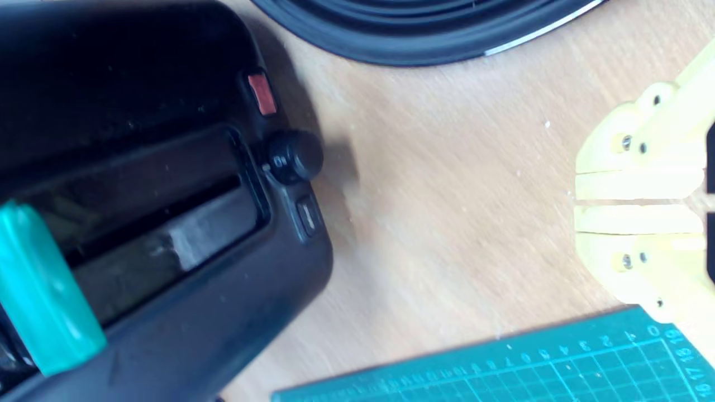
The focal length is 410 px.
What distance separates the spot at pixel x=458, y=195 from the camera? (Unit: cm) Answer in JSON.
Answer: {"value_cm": 29.0}
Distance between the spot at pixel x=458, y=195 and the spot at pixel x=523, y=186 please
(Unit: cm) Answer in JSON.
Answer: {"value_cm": 4.3}
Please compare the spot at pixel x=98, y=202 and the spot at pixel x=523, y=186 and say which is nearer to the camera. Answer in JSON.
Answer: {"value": "spot at pixel x=98, y=202"}
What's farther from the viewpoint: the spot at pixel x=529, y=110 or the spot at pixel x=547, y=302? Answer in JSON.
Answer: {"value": "spot at pixel x=547, y=302"}
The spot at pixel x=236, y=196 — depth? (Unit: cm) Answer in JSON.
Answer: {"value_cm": 25.0}
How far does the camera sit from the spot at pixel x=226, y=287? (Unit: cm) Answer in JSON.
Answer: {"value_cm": 23.3}
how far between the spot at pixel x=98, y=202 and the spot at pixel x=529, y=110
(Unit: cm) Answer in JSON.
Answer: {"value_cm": 23.2}
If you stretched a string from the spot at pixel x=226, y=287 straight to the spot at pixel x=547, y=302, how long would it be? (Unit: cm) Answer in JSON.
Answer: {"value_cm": 21.2}
